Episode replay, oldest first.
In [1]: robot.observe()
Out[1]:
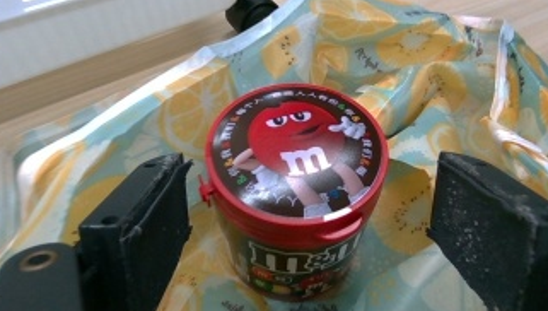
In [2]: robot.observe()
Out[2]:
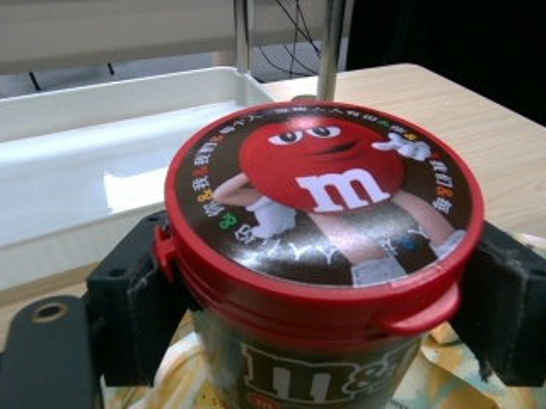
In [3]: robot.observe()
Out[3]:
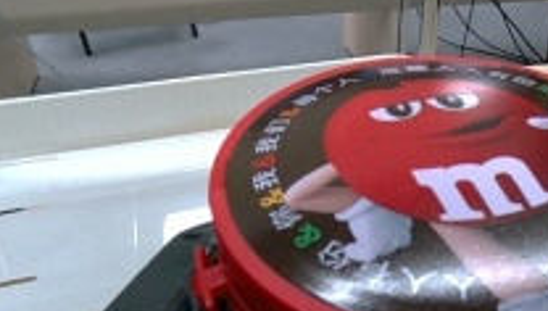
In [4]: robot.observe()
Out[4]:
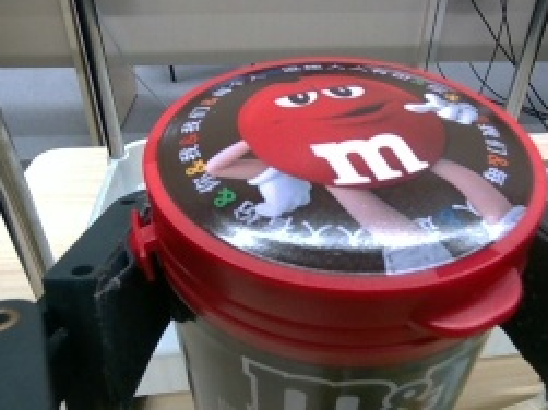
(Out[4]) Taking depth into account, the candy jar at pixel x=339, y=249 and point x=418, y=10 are 172.9 cm apart.
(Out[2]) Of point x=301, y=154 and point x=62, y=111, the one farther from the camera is point x=62, y=111.
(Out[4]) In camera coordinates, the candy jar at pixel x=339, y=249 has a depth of 5.9 cm.
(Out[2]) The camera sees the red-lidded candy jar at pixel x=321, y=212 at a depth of 6.8 cm.
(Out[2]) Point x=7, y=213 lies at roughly 27.9 cm from the camera.
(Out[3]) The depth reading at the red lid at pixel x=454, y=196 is 6.9 cm.
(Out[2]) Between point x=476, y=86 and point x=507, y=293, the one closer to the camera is point x=507, y=293.
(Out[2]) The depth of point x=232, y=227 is 6.6 cm.
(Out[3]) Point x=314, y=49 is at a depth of 246.5 cm.
